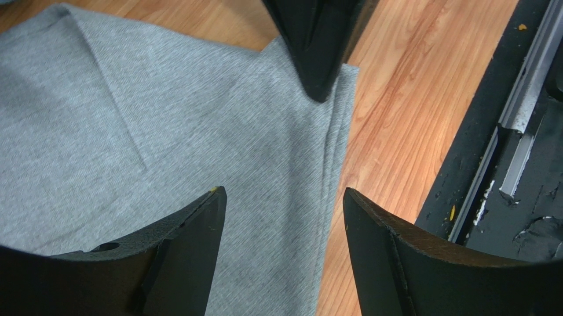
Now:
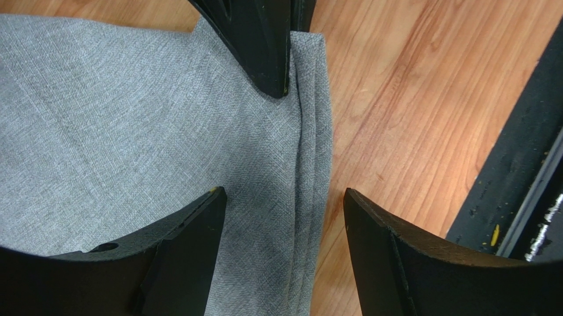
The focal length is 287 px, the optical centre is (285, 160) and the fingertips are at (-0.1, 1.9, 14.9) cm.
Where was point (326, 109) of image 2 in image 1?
[350, 113]
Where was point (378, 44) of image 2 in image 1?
[375, 71]
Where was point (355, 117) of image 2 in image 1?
[360, 118]
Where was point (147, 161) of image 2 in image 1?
[200, 139]
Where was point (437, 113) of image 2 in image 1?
[414, 121]
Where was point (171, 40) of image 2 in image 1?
[235, 51]
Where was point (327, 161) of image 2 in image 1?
[343, 149]
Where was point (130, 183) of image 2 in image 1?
[182, 155]
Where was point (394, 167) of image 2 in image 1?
[387, 155]
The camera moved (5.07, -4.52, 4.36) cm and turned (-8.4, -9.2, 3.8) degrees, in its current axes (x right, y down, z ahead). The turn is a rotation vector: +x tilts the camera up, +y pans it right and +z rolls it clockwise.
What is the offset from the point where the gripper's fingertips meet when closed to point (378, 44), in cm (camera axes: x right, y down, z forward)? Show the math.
In image 1: (375, 71)
Lens distortion: small
Corrected for the turn = (375, 71) rotated by (8.4, 9.2, -3.8) degrees = (428, 6)
Shift in x = 428 - 378 = 50 px
Pixels from centre = 428 - 285 = 143 px
Depth = (focal length × move right - pixels from centre × move ahead) / shift = (287 × 5.07 - 143 × 4.36) / 50 = (1455.09 - 623.48) / 50 = 831.61 / 50 = 16.6 cm
Right of the camera = (x - centre x) × depth / focal length = (378 - 285) × 16.6 / 287 = 5.4 cm
Down from the camera = (y - centre y) × depth / focal length = (44 - 160) × 16.6 / 287 = -6.7 cm
From the fingertips = (right, down, depth) - fingertips = (5.4, -6.7, 16.6) - (-0.1, 1.9, 14.9) = (5.5, -8.6, 1.7) cm
Between the fingers? no
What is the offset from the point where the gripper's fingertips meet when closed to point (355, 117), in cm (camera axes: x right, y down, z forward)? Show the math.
In image 1: (360, 118)
Lens distortion: small
Corrected for the turn = (360, 118) rotated by (8.4, 9.2, -3.8) degrees = (411, 63)
Shift in x = 411 - 355 = 56 px
Pixels from centre = 411 - 285 = 126 px
Depth = (focal length × move right - pixels from centre × move ahead) / shift = (287 × 5.07 - 126 × 4.36) / 56 = (1455.09 - 549.36) / 56 = 905.73 / 56 = 16.2 cm
Right of the camera = (x - centre x) × depth / focal length = (355 - 285) × 16.2 / 287 = 4.0 cm
Down from the camera = (y - centre y) × depth / focal length = (117 - 160) × 16.2 / 287 = -2.4 cm
From the fingertips = (right, down, depth) - fingertips = (4.0, -2.4, 16.2) - (-0.1, 1.9, 14.9) = (4.1, -4.3, 1.3) cm
Between the fingers? no
